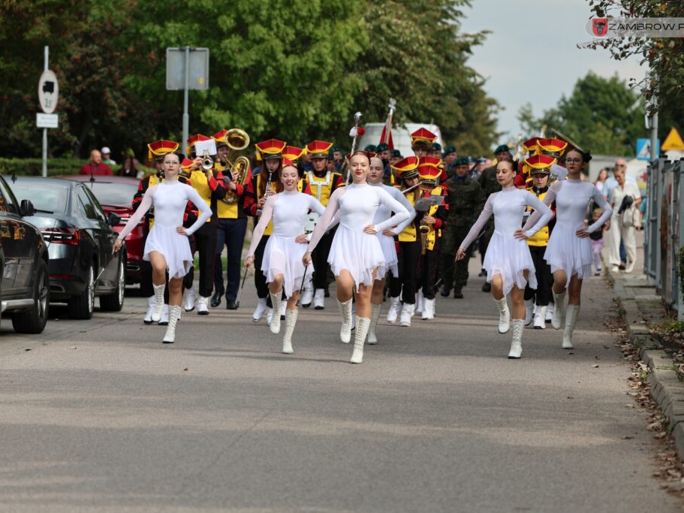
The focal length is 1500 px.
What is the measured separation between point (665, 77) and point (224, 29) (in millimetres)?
27149

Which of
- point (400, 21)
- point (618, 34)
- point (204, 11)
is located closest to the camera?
point (618, 34)

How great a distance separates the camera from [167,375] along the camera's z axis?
11627 millimetres

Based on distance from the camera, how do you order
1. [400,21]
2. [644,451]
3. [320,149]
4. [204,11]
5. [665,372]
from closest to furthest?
[644,451] < [665,372] < [320,149] < [204,11] < [400,21]

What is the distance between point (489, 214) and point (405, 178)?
2551 mm

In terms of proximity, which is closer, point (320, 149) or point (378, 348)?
point (378, 348)

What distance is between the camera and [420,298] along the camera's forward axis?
18.7 meters

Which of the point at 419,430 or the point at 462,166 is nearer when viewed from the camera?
the point at 419,430

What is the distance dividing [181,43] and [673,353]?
2805 centimetres

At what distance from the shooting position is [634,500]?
23.6 feet

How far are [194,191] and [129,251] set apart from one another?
6.13 metres

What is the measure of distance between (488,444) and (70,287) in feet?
28.6

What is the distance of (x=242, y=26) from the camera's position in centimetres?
4097

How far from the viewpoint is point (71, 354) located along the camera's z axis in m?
13.2

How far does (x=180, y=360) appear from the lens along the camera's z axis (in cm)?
1269

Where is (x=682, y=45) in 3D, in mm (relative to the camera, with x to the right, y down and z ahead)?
(2973, -1840, 13158)

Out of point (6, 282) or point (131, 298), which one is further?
point (131, 298)

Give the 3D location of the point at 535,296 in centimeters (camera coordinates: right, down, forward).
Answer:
(221, 45, 1721)

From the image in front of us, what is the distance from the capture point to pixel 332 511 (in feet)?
22.2

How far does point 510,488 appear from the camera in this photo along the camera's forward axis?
7.37 meters

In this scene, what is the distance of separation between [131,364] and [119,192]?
29.8 ft

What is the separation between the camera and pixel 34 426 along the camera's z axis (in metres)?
9.01

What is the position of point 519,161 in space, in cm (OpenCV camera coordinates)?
(266, -143, 2253)
